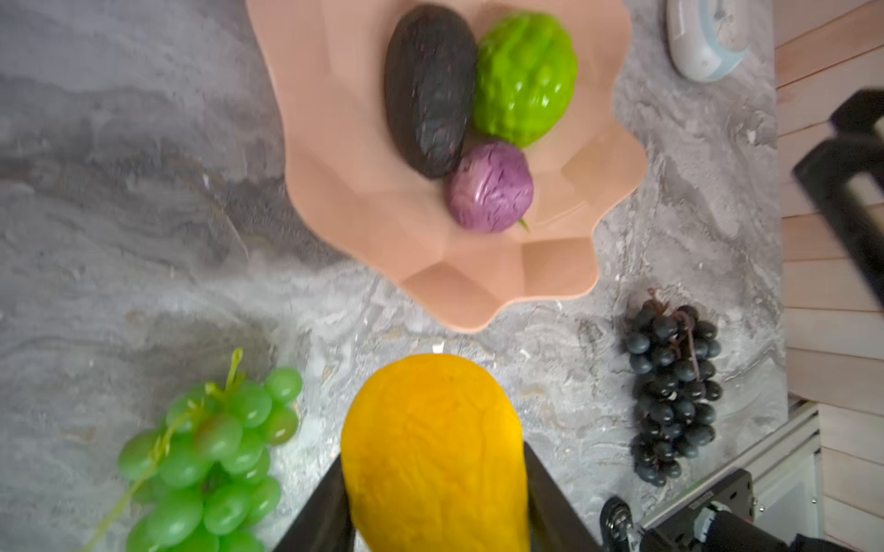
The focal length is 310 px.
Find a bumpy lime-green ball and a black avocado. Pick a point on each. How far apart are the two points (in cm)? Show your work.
Bumpy lime-green ball: at (526, 67), depth ≈ 17.8 cm
Black avocado: at (431, 50), depth ≈ 17.2 cm
Difference in the image plane ≈ 5.5 cm
Depth difference = 17.8 - 17.2 = 0.6 cm
Distance = sqrt(difference in the image plane^2 + depth difference^2) = sqrt(5.5^2 + 0.6^2) = 5.5 cm
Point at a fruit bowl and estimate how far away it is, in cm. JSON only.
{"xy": [369, 205], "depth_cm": 19.1}
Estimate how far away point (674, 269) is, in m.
0.350
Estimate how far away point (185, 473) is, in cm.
13.0
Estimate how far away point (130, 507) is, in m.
0.172
